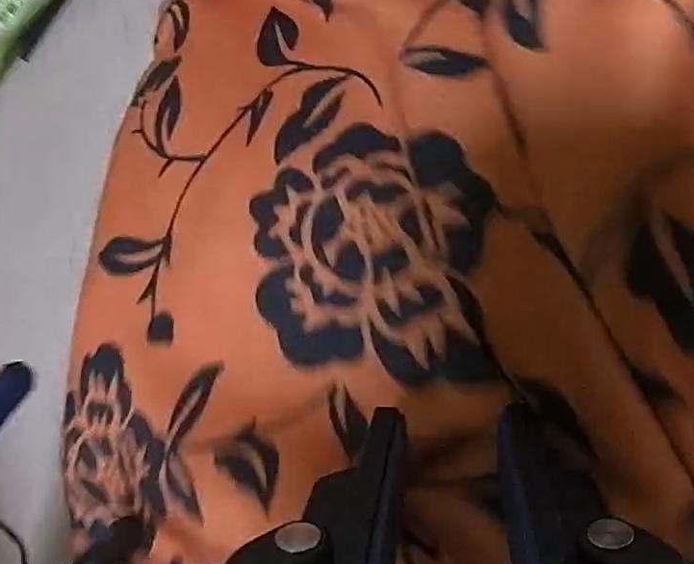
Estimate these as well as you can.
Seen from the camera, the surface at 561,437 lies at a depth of 10.0 cm.
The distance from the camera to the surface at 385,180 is 13.7 cm.
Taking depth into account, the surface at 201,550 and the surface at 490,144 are 12.7 cm apart.
